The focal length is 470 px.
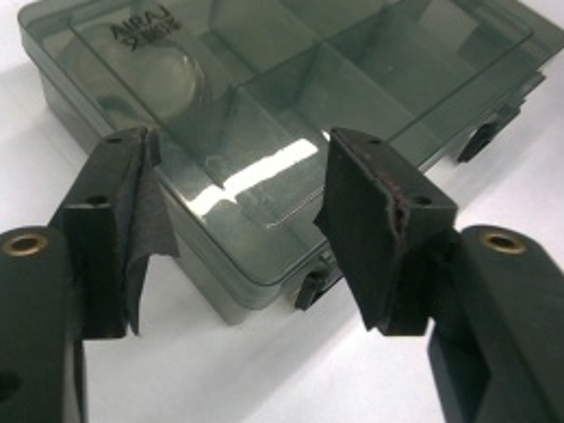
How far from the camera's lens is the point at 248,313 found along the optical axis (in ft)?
0.55

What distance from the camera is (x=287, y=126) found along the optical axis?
17.0 centimetres

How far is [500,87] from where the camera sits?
0.684 feet

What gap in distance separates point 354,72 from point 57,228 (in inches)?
5.78

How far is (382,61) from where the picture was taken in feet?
0.67

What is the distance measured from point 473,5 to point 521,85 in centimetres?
5.2

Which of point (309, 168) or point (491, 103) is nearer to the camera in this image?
point (309, 168)

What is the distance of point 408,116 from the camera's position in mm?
185

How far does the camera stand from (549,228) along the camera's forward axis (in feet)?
0.79

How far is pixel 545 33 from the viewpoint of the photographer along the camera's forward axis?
9.16 inches

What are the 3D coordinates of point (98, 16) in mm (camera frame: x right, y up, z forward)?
(-68, 72, 165)

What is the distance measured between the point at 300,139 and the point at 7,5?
0.17m

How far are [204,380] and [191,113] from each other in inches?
3.57

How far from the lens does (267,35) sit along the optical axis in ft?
0.64

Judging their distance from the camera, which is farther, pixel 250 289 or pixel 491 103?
pixel 491 103

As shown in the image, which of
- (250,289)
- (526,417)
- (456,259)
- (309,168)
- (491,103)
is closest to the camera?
(526,417)

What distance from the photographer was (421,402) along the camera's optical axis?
0.18 metres

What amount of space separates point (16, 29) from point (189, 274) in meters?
0.15

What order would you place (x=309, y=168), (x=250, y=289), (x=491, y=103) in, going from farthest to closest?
(x=491, y=103) > (x=309, y=168) > (x=250, y=289)

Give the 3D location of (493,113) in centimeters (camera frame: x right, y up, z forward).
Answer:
(9.1, 4.3, 21.9)

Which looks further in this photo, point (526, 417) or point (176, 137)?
point (176, 137)

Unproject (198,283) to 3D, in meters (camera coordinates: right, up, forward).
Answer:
(-0.031, -0.026, 0.171)

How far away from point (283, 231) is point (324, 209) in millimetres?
28
